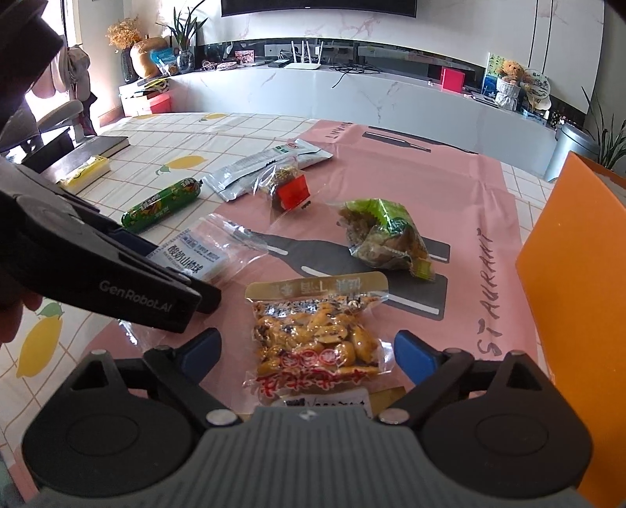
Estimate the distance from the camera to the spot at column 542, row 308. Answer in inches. Estimated at 6.6 inches.
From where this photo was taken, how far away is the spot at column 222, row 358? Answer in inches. Depth: 6.3 inches.
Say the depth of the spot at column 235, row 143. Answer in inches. 14.5 inches.
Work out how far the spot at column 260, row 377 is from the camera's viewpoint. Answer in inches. It's roughly 5.2 inches from the lens.
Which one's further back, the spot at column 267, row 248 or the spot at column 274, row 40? That's the spot at column 274, row 40.
